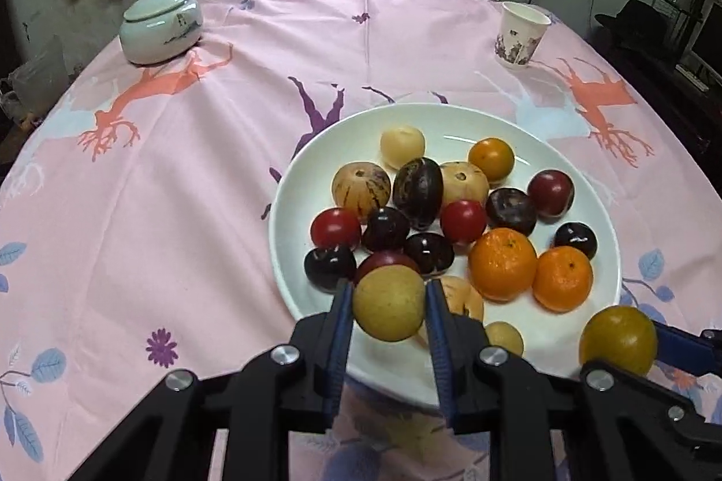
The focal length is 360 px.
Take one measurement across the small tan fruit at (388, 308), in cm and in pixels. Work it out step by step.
Physical span ≈ 2.7 cm
Opposite edges: (388, 265), (388, 342)
Apparent span = 342 − 265 = 77 px
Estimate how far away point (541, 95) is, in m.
0.410
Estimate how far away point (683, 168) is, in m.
0.345
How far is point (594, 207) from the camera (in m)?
0.260
